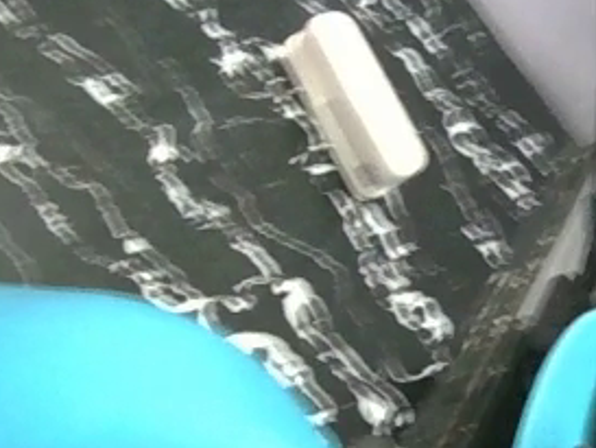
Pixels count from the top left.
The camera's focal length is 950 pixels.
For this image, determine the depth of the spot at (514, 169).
Approx. 27.3 inches

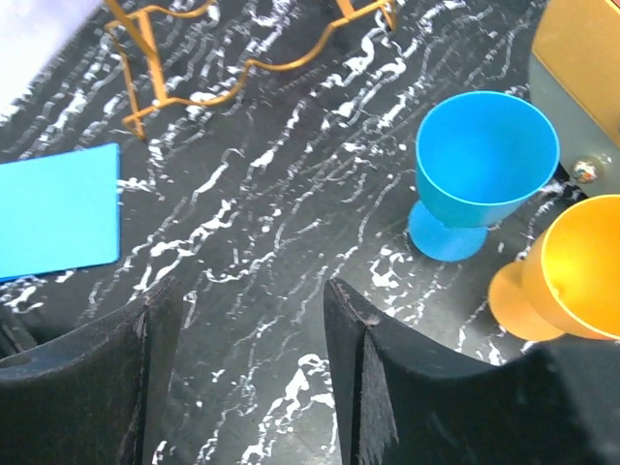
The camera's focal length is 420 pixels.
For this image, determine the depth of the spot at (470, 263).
Approx. 16.6 inches

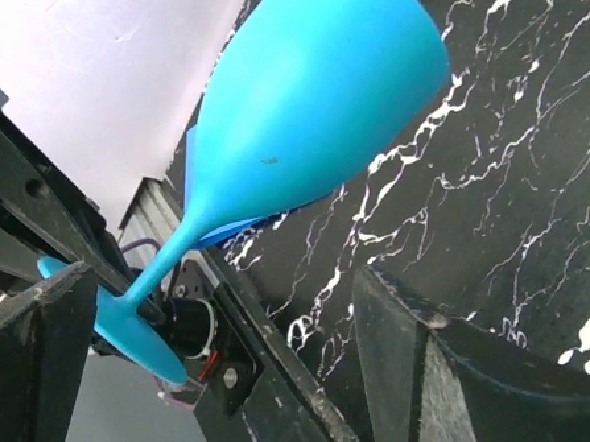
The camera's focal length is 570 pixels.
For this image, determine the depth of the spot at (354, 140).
Approx. 8.7 inches

